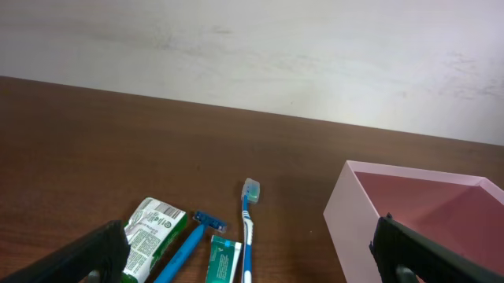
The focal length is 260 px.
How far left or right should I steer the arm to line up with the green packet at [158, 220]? 3.8 in left
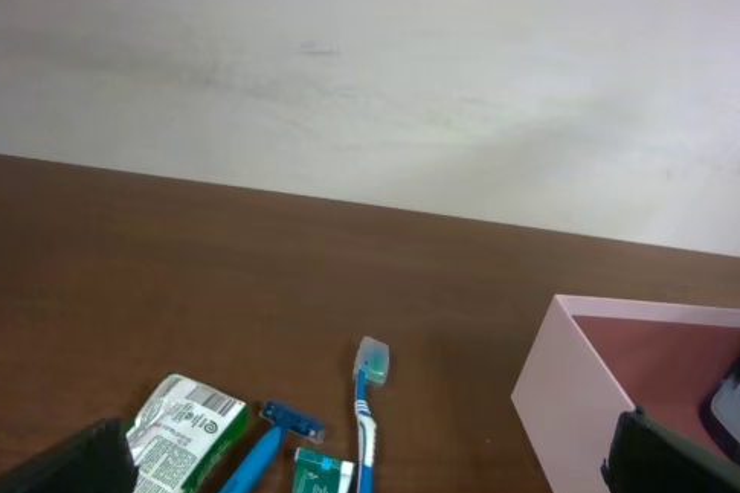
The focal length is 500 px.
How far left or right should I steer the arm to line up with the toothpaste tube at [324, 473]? 1.1 in left
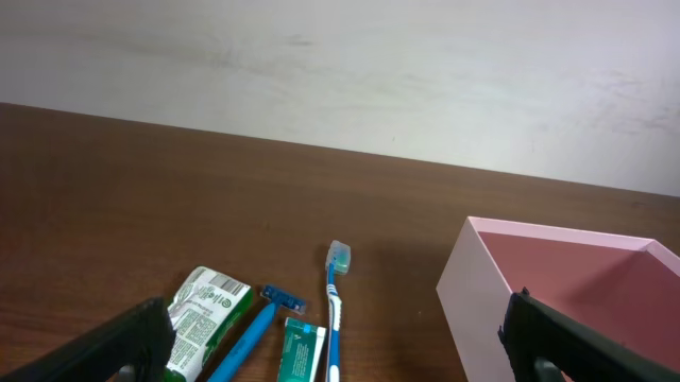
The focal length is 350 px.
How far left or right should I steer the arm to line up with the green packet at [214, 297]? 3.8 in left
